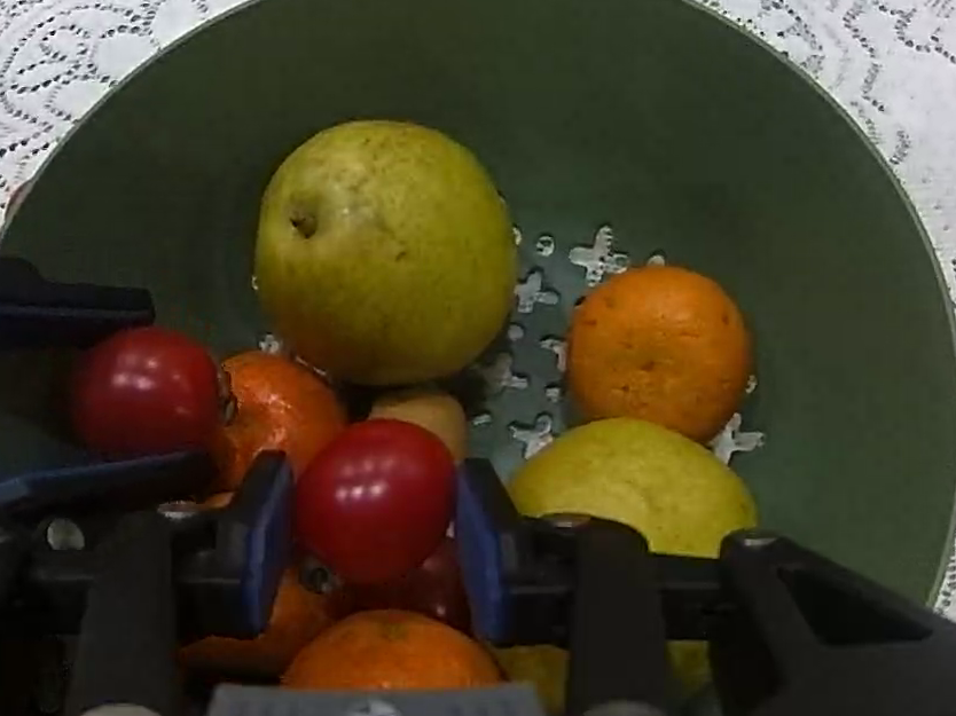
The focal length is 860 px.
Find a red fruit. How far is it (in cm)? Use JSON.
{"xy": [373, 505], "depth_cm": 14.2}
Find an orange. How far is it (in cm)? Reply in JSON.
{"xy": [659, 345], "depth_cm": 18.6}
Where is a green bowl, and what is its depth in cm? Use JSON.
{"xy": [633, 127], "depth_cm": 20.6}
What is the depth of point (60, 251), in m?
0.185
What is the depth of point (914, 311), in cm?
14.2
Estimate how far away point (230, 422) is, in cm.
18.9
